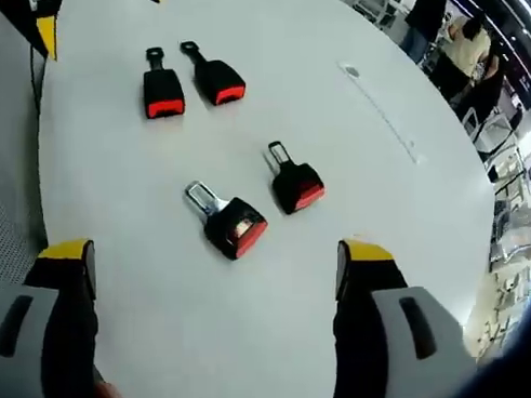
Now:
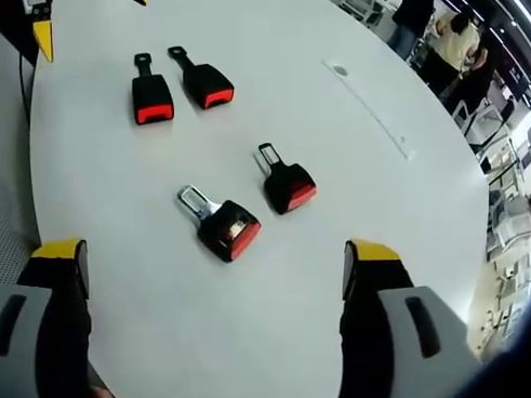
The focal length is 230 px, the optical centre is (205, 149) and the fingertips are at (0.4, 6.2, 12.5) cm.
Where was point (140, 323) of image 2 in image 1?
[145, 316]
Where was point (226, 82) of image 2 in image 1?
[238, 79]
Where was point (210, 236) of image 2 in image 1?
[217, 233]
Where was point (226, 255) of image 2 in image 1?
[232, 253]
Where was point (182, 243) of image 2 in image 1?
[189, 240]
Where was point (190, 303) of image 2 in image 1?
[196, 299]
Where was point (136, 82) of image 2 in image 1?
[148, 76]
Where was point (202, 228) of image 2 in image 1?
[209, 225]
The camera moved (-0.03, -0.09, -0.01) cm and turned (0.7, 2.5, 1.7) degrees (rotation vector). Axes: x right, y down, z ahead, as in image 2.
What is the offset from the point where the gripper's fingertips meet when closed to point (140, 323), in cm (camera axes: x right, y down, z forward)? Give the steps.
In image 1: (145, 316)
Lens distortion: too large to triangulate
Depth ≈ 16.8 cm
Right of the camera ≈ -6.4 cm
Down from the camera ≈ 16.9 cm
From the fingertips = (right, down, depth) − fingertips = (-6.4, 16.9, 16.8) − (0.4, 6.2, 12.5) = (-6.8, 10.7, 4.3) cm
Between the fingers? no
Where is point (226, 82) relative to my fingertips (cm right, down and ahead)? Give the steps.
In image 1: (238, 79)
Lens distortion: small
Corrected for the turn = (238, 79) rotated by (-0.7, -2.5, -1.7) degrees = (226, 82)
Disparity in x = 226 − 226 = 0 px, too small to triangulate
Depth ≈ 32.4 cm
Right of the camera ≈ 3.0 cm
Down from the camera ≈ -9.7 cm
From the fingertips = (right, down, depth) − fingertips = (3.0, -9.7, 32.4) − (0.4, 6.2, 12.5) = (2.6, -15.9, 19.9) cm
Between the fingers? no
